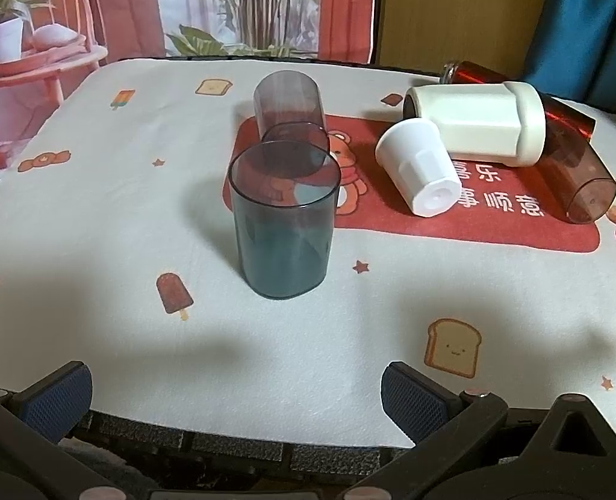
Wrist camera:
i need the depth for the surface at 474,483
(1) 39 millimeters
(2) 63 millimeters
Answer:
(2)
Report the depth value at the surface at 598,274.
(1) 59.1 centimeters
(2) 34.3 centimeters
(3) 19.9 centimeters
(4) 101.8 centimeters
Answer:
(2)
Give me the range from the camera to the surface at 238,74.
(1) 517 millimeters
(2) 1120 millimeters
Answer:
(1)
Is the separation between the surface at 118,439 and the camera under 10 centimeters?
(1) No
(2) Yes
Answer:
(1)
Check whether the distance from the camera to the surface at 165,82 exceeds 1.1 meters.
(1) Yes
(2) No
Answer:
(2)
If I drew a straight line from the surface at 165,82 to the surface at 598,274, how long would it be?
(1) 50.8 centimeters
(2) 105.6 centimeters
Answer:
(1)
